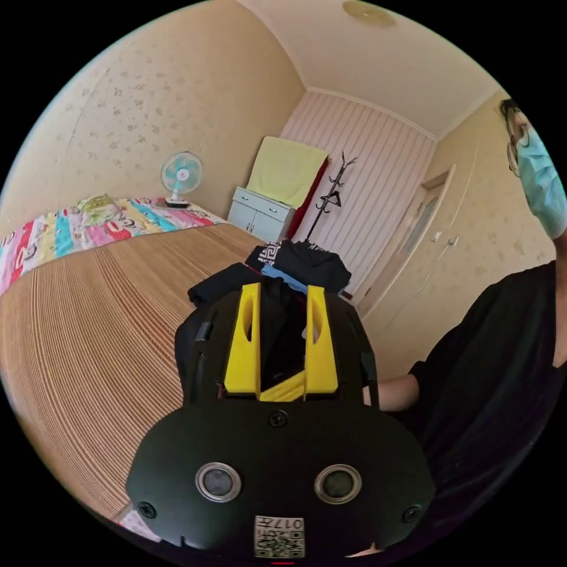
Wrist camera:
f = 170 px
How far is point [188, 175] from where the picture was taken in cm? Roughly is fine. 101
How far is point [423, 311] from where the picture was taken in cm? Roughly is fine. 80
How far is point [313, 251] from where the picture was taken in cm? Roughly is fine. 66
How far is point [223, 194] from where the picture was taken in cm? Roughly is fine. 187
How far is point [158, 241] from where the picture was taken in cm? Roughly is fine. 66
